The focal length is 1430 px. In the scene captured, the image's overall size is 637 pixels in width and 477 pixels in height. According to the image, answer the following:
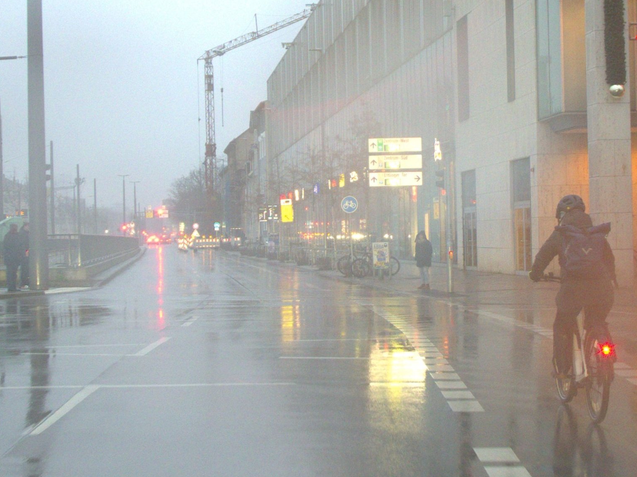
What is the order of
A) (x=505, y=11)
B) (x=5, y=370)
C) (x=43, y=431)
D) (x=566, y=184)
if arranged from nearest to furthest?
1. (x=43, y=431)
2. (x=5, y=370)
3. (x=566, y=184)
4. (x=505, y=11)

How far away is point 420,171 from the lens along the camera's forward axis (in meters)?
47.4

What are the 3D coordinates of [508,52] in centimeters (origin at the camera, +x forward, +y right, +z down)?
(4675, 618, -601)

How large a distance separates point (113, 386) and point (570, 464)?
4.42m

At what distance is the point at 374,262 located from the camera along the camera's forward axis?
47442 millimetres

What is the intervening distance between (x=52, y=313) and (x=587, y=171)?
16074 mm

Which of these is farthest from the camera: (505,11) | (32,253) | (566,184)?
(505,11)

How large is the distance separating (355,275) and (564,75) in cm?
940

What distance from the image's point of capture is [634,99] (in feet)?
118

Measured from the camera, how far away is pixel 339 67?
47.2 m

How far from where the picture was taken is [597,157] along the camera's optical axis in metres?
41.7

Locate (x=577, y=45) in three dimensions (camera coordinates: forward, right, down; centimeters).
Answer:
(3930, 709, -525)

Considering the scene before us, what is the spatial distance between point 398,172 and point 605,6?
42.3ft

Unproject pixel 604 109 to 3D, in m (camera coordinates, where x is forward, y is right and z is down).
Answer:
(36.25, 7.19, -3.24)

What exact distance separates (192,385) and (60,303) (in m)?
17.8

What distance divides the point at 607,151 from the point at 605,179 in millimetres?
719

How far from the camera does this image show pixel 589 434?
400 inches

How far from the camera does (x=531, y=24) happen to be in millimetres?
43502

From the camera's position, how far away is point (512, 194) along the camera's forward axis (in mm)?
46310

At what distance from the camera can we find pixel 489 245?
4978 cm

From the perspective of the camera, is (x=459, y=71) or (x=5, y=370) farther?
(x=459, y=71)

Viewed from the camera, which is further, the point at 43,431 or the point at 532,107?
the point at 532,107
